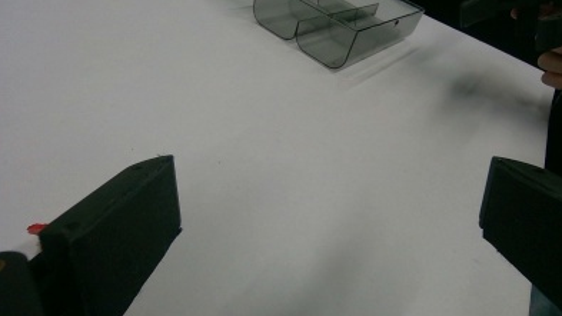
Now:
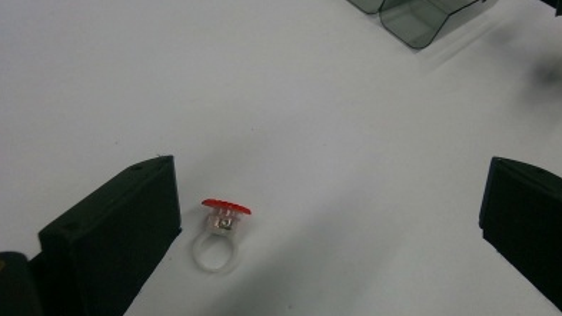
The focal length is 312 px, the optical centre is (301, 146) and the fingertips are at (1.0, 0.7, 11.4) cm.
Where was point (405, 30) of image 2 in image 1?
[325, 54]
